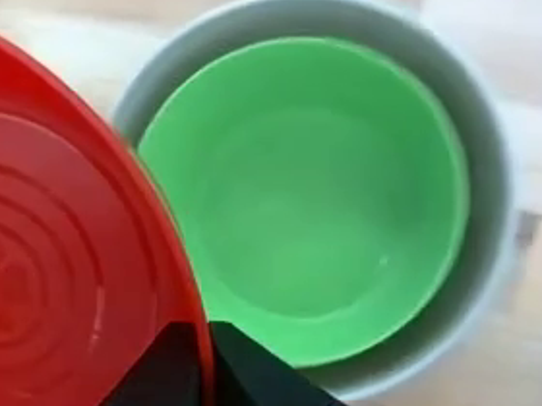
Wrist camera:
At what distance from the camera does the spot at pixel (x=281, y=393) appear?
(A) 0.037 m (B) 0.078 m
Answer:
B
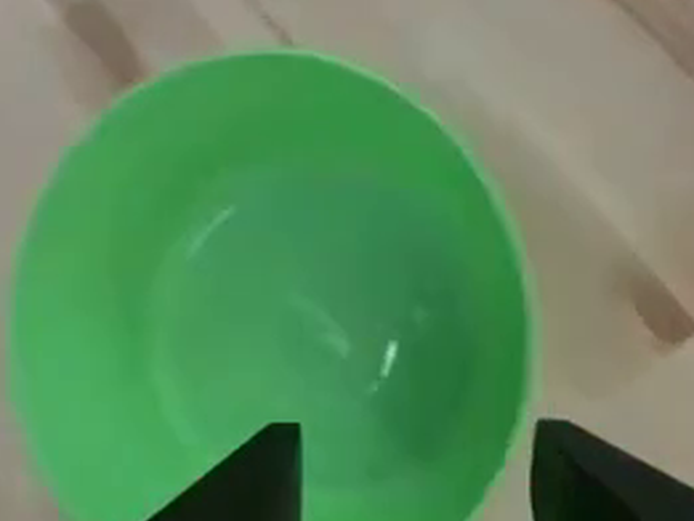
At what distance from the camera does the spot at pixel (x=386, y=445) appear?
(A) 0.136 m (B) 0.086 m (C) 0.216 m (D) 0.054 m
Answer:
C
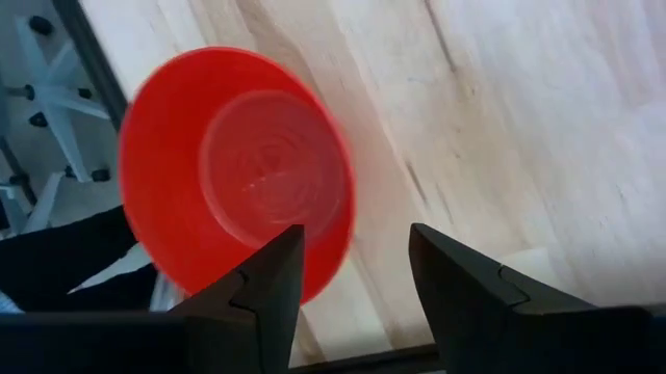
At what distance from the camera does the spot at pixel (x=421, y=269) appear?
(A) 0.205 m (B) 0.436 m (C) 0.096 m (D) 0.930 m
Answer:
C
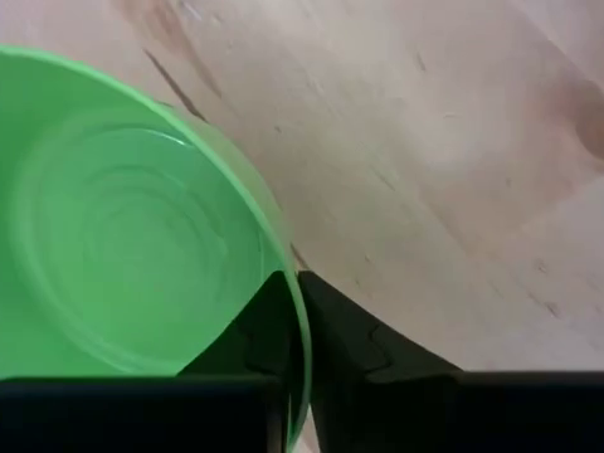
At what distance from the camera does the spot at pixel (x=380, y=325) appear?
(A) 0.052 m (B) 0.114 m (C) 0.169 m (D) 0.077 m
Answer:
D
